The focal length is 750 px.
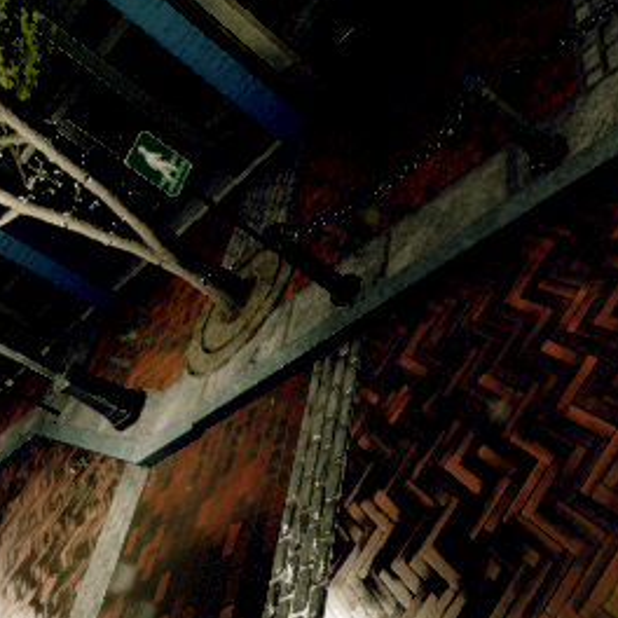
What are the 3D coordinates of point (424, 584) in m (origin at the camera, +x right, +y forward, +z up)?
(0.63, 3.87, -1.44)

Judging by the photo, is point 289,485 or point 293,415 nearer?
point 289,485

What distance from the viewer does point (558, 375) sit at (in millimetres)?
3882

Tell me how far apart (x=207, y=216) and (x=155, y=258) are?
368 cm

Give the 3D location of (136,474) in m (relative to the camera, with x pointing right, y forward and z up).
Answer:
(-1.66, 7.99, -1.68)

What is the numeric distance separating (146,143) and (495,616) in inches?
144

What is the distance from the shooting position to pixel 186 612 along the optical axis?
5.67 m

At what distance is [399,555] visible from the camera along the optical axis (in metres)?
4.15

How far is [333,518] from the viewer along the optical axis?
4826 mm

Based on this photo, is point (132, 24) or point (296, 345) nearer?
point (296, 345)

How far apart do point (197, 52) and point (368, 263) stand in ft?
14.9

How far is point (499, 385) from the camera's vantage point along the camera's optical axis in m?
4.23

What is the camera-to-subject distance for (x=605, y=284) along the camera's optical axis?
3.96 meters

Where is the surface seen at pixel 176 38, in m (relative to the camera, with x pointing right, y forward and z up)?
(-1.48, 9.21, 3.20)

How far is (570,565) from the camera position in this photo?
320cm

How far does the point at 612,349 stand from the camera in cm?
367

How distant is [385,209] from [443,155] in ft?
2.31

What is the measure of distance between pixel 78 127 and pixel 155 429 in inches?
236

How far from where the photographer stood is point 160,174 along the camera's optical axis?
5162 millimetres

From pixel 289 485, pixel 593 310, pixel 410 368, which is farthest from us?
pixel 289 485

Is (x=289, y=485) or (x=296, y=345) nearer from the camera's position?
(x=289, y=485)

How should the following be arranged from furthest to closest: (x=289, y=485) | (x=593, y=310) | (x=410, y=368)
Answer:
(x=289, y=485), (x=410, y=368), (x=593, y=310)

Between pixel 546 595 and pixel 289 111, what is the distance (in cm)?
757
